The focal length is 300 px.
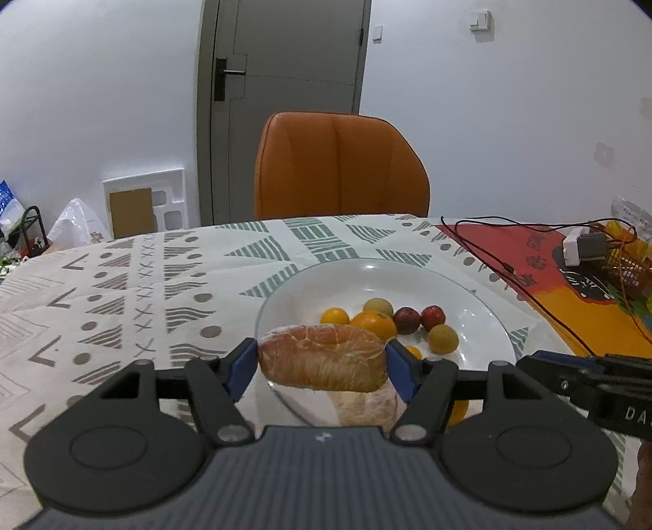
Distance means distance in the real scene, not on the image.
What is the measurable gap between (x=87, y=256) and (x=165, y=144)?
124.2 cm

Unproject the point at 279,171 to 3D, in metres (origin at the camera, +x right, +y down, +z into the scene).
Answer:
(-0.088, -0.207, 0.591)

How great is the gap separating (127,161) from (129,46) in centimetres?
62.1

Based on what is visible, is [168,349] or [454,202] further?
[454,202]

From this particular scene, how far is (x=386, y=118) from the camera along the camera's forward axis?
1.350 m

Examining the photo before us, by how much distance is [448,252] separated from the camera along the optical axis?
404 millimetres

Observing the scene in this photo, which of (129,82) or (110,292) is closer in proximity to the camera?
(110,292)

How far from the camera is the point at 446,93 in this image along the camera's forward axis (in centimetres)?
96.0

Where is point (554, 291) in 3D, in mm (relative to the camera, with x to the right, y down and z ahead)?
(366, 30, 376)

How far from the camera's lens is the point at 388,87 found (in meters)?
1.277

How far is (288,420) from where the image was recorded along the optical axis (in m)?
0.185

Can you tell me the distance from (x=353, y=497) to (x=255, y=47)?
166.7 cm

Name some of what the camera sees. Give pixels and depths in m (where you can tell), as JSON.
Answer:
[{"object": "mandarin", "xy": [375, 324]}, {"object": "orange padded chair", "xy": [338, 167], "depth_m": 0.719}, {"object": "tabletop", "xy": [122, 294], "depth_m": 0.272}, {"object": "wrapped pomelo wedge", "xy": [322, 359], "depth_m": 0.125}, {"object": "grey interior door", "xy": [285, 82], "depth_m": 1.343}]

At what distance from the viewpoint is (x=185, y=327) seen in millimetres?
241

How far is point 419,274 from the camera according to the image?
29.2 centimetres

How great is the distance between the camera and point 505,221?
0.622 metres

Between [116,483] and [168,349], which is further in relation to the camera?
[168,349]

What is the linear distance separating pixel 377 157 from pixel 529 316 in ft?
1.886
